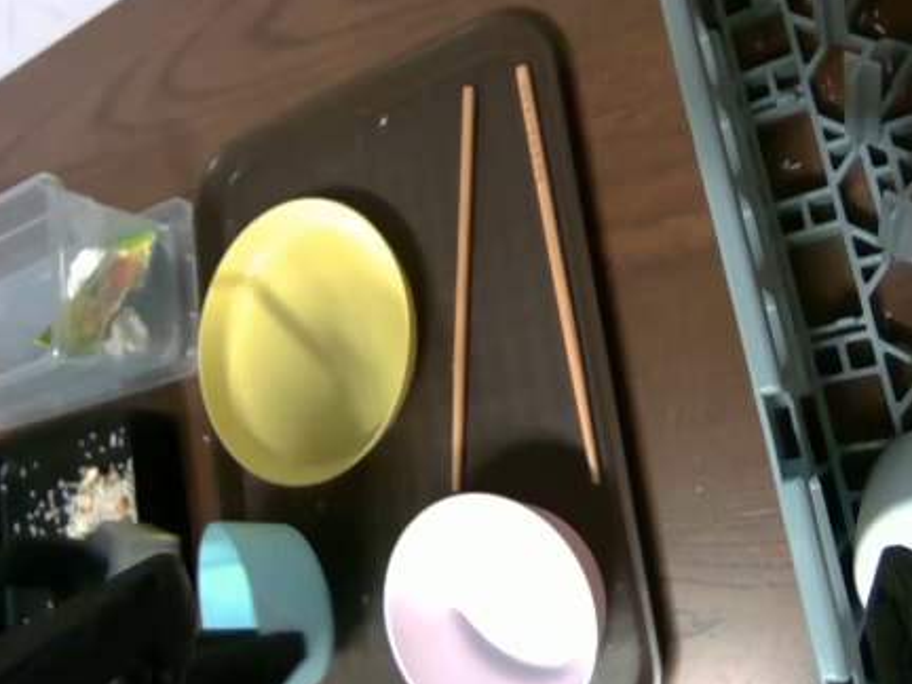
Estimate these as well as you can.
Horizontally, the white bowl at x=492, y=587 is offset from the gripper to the left.
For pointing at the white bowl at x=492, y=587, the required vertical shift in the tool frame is down.
